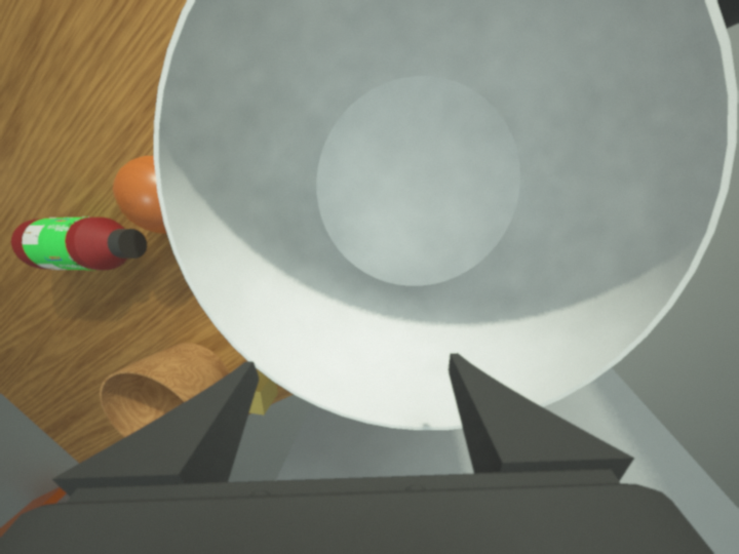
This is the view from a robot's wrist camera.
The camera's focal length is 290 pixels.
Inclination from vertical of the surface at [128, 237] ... 0 degrees
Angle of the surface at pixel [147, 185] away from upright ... 55 degrees
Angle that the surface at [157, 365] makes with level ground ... 81 degrees
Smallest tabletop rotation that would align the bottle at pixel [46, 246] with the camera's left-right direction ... 3 degrees
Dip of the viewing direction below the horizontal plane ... 66 degrees
